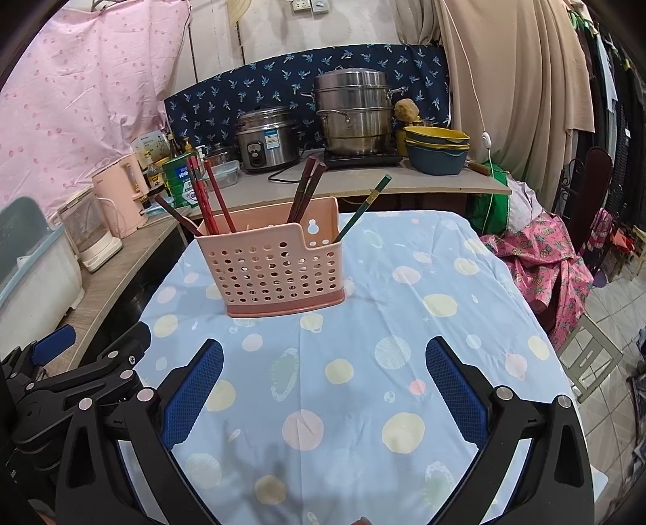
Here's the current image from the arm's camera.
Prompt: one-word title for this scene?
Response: Kitchen

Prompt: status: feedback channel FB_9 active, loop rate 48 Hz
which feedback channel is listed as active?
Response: The active feedback channel is FB_9.

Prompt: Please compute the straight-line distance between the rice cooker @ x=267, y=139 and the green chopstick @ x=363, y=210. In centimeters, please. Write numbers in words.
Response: seventy-six centimetres

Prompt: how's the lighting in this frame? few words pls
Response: Bright and fairly even

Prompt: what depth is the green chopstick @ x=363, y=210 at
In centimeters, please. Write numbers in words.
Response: twenty-seven centimetres

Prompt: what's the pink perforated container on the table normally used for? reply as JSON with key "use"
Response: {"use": "holding and organizing small items"}

